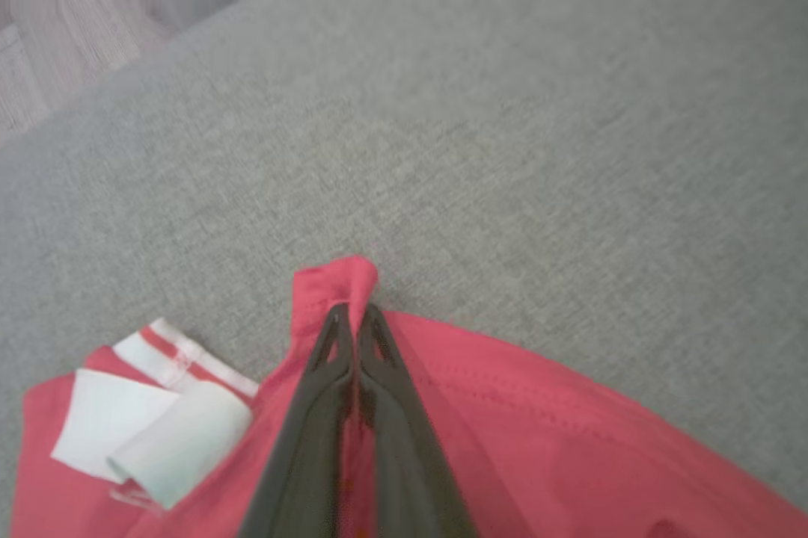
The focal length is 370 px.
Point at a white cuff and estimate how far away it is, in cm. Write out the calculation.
Pixel: (152, 430)
Edge pixels: (160, 416), (210, 470)
Apparent size = sqrt((210 - 160)^2 + (470 - 416)^2) = 74 px
Real size ≈ 2.1 cm
Distance = focal length * real size / apparent size = 370 * 2.1 / 74 = 10.5 cm
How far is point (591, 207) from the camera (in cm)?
11.3
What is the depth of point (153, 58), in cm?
15.8
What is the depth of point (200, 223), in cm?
13.0
